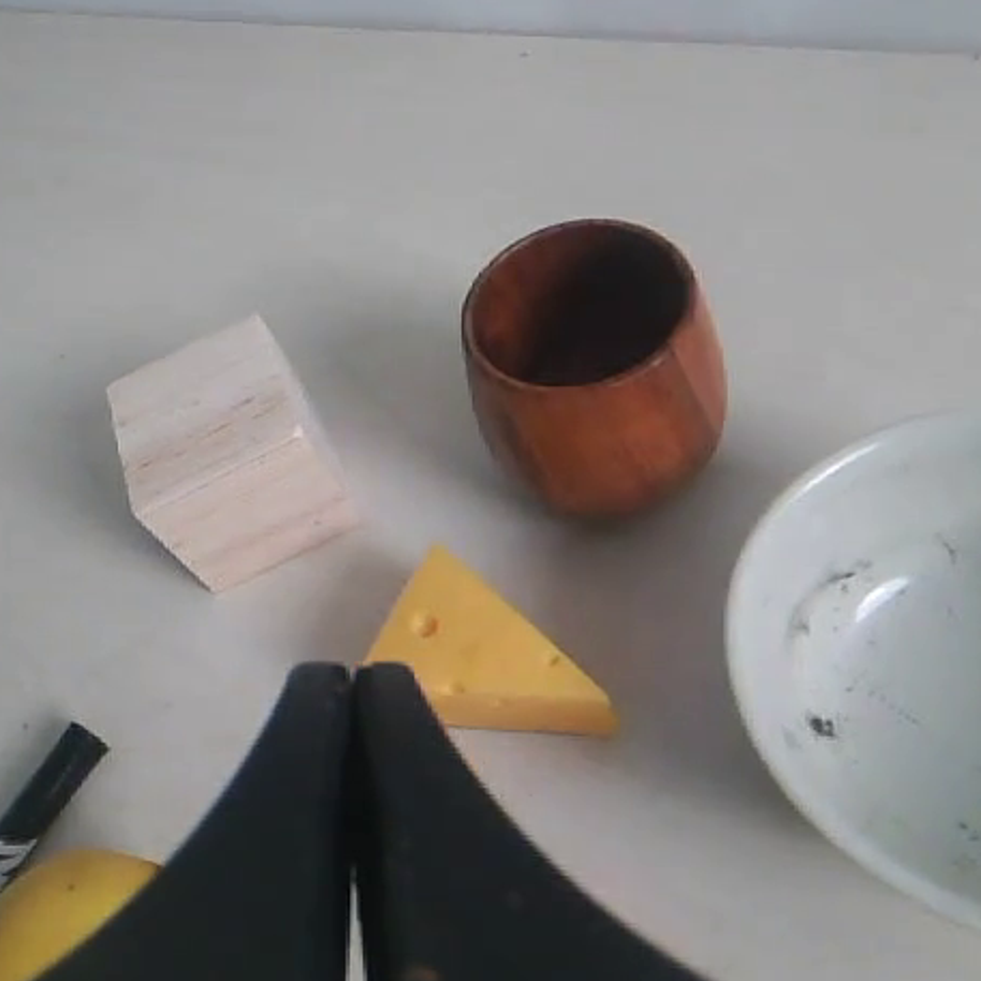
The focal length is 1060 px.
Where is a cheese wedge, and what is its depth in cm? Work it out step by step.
Position in the image: (486, 666)
Opposite edges: (397, 599), (570, 733)
Size in pixels = sqrt((570 - 397)^2 + (733 - 599)^2) = 219 px
Physical size ≈ 6.4 cm
Depth = focal length * physical size / size in pixels = 1060 * 6.4 / 219 = 31.0 cm
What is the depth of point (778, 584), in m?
0.284
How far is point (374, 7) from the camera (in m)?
0.551
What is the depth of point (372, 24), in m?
0.561
